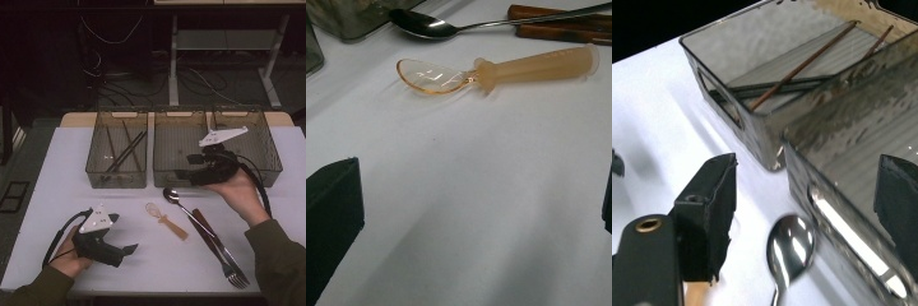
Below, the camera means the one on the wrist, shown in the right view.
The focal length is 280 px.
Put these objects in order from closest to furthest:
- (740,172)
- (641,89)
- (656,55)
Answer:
(740,172) < (641,89) < (656,55)

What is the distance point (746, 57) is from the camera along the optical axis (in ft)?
1.138

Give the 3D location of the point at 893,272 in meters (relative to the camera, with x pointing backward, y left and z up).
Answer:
(-0.141, -0.067, -0.062)

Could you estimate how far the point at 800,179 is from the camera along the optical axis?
0.640 feet

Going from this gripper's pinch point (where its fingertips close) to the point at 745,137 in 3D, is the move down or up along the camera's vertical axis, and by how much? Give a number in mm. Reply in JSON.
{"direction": "up", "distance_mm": 21}

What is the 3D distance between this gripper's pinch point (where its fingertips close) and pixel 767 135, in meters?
0.110

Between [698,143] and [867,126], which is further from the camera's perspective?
[698,143]

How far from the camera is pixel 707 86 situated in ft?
0.956

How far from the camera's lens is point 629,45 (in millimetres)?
490

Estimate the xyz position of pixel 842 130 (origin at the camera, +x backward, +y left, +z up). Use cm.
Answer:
(-23.9, -6.7, 1.9)

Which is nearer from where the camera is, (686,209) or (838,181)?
(686,209)

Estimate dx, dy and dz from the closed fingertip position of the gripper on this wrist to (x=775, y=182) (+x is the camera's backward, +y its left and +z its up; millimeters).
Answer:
(-141, 4, -21)

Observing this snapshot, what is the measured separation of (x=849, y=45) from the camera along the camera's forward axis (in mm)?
367

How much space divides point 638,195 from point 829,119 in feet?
0.627

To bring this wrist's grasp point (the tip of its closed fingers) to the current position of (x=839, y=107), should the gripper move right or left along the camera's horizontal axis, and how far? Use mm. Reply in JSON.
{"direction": "right", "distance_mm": 43}

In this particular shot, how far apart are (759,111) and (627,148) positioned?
149 mm

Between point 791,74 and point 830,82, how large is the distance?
0.113 meters

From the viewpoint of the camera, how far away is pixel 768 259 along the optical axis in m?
0.205

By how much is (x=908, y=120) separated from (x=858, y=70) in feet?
0.294

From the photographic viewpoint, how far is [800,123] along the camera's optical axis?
0.645 ft

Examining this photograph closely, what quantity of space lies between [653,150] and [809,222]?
183 mm

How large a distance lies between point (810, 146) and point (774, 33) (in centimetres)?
19.1

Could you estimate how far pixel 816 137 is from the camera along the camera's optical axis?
222mm

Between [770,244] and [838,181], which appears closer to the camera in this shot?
[770,244]

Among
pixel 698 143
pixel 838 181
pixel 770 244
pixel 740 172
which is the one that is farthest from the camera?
pixel 698 143

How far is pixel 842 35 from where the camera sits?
15.01 inches

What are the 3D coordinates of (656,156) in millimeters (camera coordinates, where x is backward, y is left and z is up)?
(-296, 114, -3)
